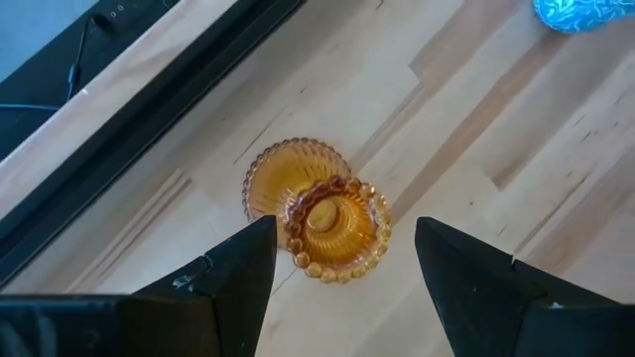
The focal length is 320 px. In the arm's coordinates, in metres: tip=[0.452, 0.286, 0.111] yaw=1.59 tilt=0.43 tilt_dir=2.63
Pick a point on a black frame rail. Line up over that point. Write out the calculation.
Black frame rail: pixel (150, 119)
Going straight down, the gripper lands at: (337, 231)
Error right in the picture ~ -0.083 m
Error up in the picture ~ 0.054 m
Picture right, in the arm's axes = (cos(yaw), sin(yaw)) = (cos(1.59), sin(1.59)) = (-0.019, 1.000)
Picture up, in the arm's axes = (-sin(yaw), cos(yaw)) = (-1.000, -0.019)
Move = error right * picture right + error up * picture up = -0.083 * (-0.019, 1.000) + 0.054 * (-1.000, -0.019) = (-0.052, -0.084) m
Target = tip + move = (0.452, 0.286) + (-0.052, -0.084) = (0.400, 0.202) m
Length of the move = sqrt((-0.052)**2 + (-0.084)**2) = 0.099 m
Lined up already (within 0.02 m)? 0.099 >= 0.02, so no
